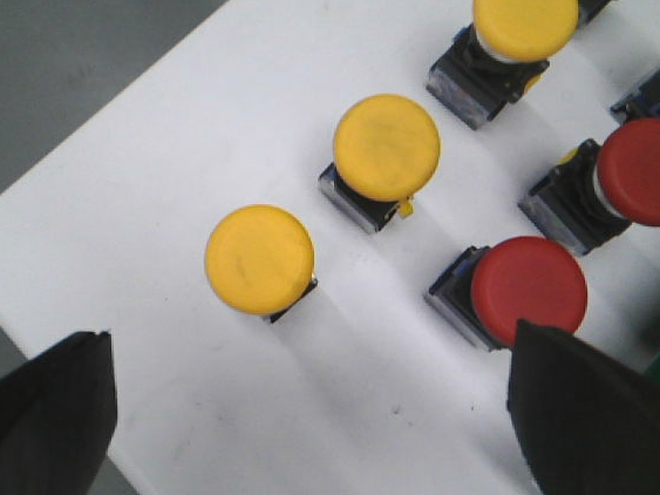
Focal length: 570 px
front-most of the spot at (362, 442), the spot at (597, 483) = The spot at (597, 483)
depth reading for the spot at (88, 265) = 26.5 centimeters
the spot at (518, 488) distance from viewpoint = 26.0 centimeters
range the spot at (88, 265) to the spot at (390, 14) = 19.1 centimeters
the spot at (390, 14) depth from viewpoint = 28.8 centimeters
